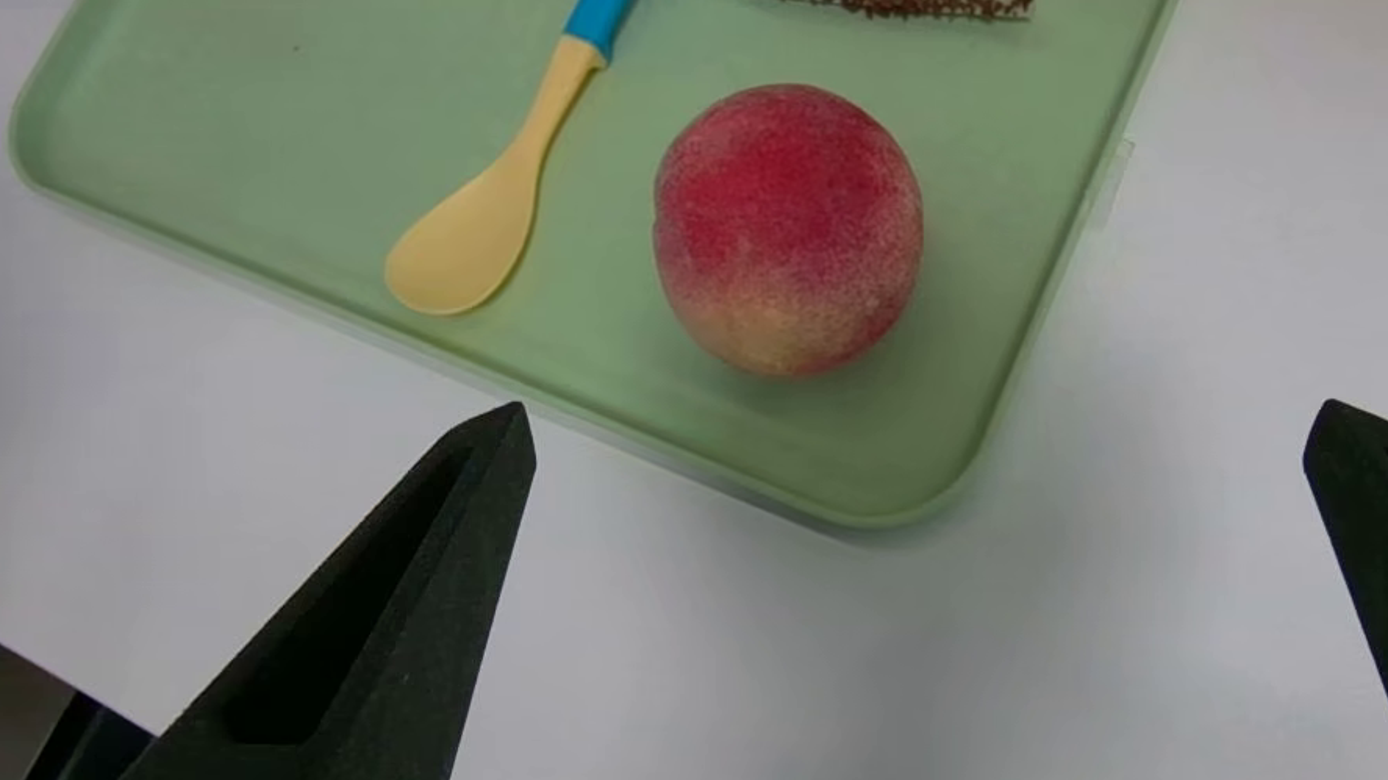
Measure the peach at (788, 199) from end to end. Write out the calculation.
Actual span ≈ 7.2 cm
Endpoints: (788, 85), (788, 375)
Apparent span = 375 − 85 = 290 px
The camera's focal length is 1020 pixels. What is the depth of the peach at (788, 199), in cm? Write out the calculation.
Depth = focal length × actual span ÷ apparent span = 1020 × 7.2 ÷ 290 = 25.3 cm
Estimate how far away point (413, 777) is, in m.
0.084
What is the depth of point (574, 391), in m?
0.314
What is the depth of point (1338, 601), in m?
0.262
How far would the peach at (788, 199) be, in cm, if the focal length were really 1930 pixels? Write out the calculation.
Depth = focal length × actual span ÷ apparent span = 1930 × 7.2 ÷ 290 = 47.9 cm
